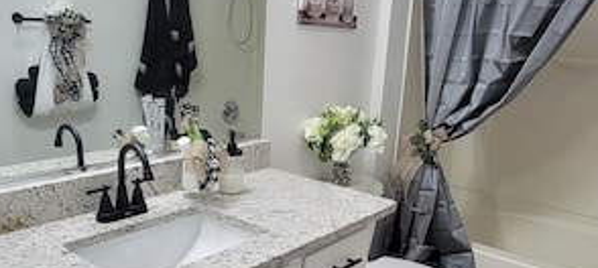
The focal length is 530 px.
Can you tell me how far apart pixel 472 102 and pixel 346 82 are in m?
0.55

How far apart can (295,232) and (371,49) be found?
1.31 metres

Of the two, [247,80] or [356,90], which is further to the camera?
[356,90]

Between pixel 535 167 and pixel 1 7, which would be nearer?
pixel 1 7

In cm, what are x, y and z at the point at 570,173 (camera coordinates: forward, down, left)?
(293, 22, -146)

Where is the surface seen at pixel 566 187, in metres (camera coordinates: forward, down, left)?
(2.95, 0.30, -1.45)

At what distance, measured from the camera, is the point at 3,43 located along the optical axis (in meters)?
1.39

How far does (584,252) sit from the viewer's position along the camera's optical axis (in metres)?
2.84

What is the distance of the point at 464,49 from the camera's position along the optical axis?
2.35 meters

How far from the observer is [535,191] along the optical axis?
3045 millimetres

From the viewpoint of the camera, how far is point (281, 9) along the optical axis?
1950mm

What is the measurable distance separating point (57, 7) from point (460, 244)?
1.89 meters

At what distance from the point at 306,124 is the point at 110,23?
0.86 metres

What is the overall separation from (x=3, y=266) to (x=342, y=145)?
1.29m

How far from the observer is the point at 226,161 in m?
1.65

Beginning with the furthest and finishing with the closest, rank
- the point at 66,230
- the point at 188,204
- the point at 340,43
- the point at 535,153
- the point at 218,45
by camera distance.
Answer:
1. the point at 535,153
2. the point at 340,43
3. the point at 218,45
4. the point at 188,204
5. the point at 66,230

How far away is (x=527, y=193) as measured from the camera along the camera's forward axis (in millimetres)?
3076

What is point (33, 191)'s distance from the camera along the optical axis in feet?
4.29

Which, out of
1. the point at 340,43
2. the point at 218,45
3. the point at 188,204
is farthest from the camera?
the point at 340,43

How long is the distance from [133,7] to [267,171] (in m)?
0.73

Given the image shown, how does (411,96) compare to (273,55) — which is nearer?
(273,55)

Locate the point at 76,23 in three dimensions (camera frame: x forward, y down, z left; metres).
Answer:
(1.52, -0.32, 0.65)

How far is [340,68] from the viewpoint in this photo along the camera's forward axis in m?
2.30
